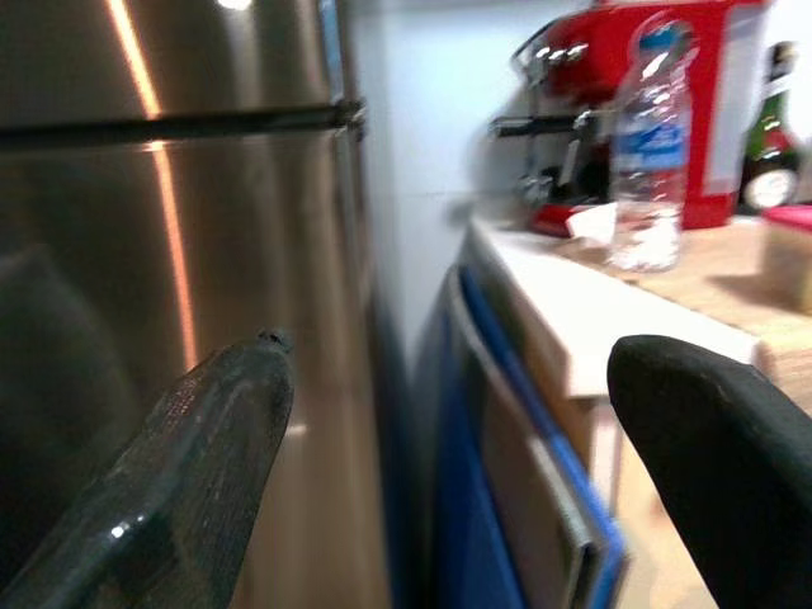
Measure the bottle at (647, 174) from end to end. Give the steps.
Actual span ≈ 21.8 cm
Opposite edges: (640, 271), (660, 28)
Apparent span = √((660 - 640)² + (271 - 28)²) = 244 px
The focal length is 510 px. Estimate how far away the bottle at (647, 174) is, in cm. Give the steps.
Distance = focal length · actual span / apparent span = 510 · 21.8 / 244 = 45.6 cm
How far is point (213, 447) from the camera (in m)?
0.065
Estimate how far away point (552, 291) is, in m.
0.465
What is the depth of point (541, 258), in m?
0.581
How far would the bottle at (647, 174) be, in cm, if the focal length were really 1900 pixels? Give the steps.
Distance = focal length · actual span / apparent span = 1900 · 21.8 / 244 = 169.8 cm
